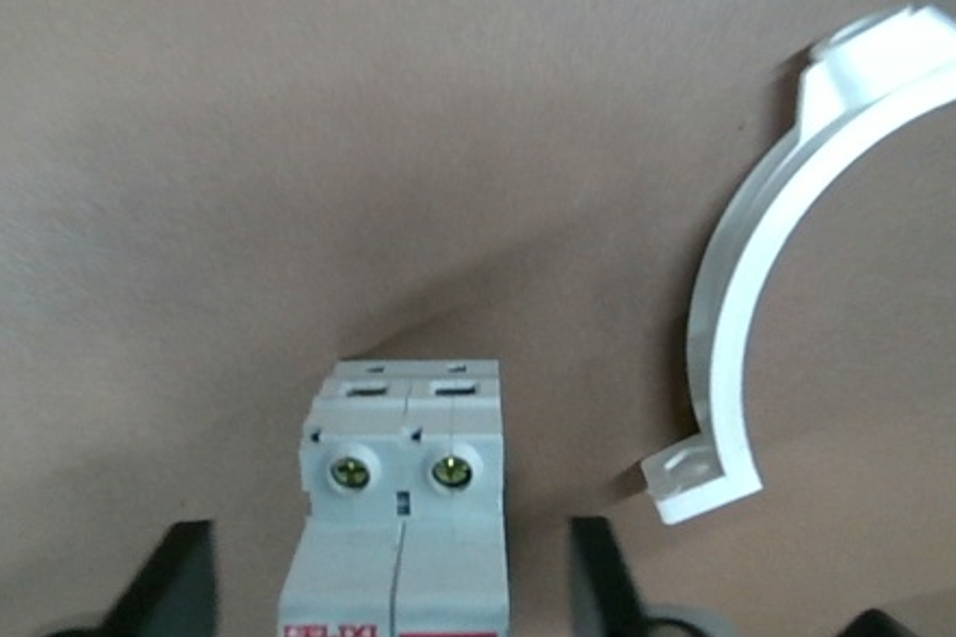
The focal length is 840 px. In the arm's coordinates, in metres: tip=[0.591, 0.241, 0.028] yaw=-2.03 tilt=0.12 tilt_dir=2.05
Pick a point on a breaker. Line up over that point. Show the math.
Breaker: pixel (399, 592)
Spot straight below the gripper: (390, 551)
Error right in the picture ≈ 0.007 m
Error up in the picture ≈ 0.013 m (measured parallel to the ground, though from here the point appears below the landing spot)
Picture right, in the arm's axes = (cos(yaw), sin(yaw)) = (cos(-2.03), sin(-2.03)) = (-0.443, -0.896)
Picture up, in the arm's axes = (-sin(yaw), cos(yaw)) = (0.896, -0.443)
Move = error right * picture right + error up * picture up = 0.007 * (-0.443, -0.896) + 0.013 * (0.896, -0.443) = (0.009, -0.012) m
Target = tip + move = (0.591, 0.241) + (0.009, -0.012) = (0.600, 0.229) m
Distance to move = sqrt(0.009^2 + (-0.012)^2) = 0.015 m
Lined up already (within 0.02 m)? 0.015 < 0.02, so yes
